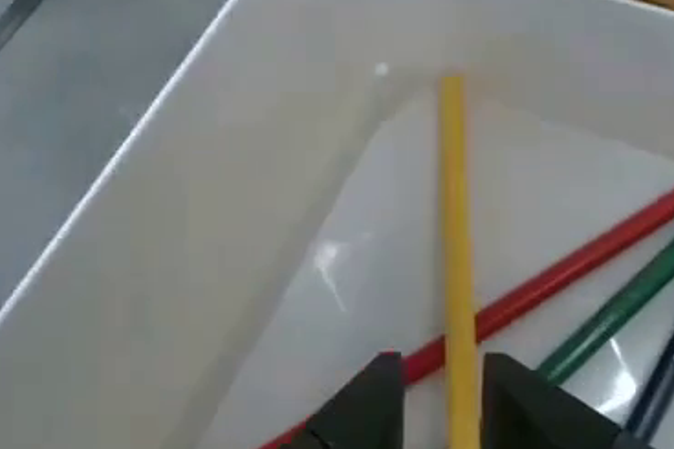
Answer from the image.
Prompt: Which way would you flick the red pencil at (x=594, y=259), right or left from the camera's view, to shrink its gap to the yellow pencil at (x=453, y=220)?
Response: Left

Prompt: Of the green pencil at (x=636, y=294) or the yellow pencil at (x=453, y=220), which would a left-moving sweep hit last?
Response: The yellow pencil

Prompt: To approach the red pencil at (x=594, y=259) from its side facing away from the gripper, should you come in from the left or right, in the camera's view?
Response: Right

